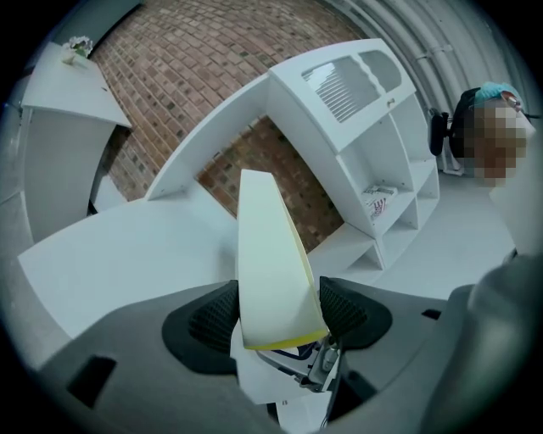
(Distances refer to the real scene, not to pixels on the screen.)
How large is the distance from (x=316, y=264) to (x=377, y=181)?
57.4cm

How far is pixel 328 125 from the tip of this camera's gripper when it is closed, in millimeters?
364

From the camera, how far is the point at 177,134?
47.6 centimetres

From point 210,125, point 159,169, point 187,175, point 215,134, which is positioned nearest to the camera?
point 210,125

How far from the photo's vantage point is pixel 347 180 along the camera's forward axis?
0.37 m

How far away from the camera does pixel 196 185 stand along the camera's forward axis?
0.50m

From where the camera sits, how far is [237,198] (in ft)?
2.05

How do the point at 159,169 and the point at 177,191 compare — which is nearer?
the point at 177,191

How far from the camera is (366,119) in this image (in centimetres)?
28.5

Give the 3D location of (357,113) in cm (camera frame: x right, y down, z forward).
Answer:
(24.0, -30.7, 27.8)

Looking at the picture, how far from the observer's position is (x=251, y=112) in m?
0.38

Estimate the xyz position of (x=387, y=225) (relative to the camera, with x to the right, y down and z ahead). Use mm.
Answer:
(487, 33, 460)

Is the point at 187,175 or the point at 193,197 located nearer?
the point at 187,175

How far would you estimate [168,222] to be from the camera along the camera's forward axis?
1.074ft

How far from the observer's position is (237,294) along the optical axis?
82 mm

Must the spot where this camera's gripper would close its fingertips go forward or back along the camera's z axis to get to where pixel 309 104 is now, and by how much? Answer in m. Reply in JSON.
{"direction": "forward", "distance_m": 0.149}

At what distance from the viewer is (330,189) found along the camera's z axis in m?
0.54

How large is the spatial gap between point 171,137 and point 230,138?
1.101ft

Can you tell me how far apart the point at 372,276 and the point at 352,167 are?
604 mm

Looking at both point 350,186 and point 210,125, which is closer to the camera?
point 210,125

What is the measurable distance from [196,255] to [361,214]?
58.4cm

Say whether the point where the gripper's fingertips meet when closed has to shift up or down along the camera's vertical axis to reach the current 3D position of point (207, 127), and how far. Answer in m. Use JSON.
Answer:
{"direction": "up", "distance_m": 0.291}

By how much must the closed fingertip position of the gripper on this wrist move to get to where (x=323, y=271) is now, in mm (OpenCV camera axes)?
(214, 197, 439)

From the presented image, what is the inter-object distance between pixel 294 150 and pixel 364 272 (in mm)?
770

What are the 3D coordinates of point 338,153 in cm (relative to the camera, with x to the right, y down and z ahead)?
(17.5, -17.9, 31.5)

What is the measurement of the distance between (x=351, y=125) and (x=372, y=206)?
0.39 meters

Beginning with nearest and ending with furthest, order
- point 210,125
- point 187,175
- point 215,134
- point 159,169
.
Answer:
point 210,125 < point 215,134 < point 187,175 < point 159,169
